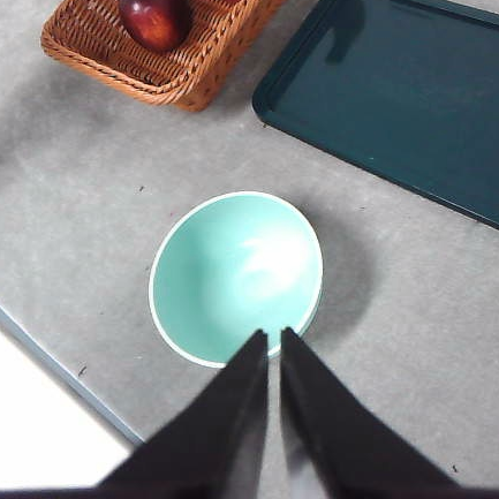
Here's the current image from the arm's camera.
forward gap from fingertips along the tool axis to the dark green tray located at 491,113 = 11.2 inches
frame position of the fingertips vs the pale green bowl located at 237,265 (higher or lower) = Lower
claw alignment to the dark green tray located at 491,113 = Right 6.4 inches; up 0.3 inches
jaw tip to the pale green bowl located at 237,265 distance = 11.0 inches
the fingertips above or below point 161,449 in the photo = Above
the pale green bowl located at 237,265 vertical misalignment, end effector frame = Down 4.1 inches
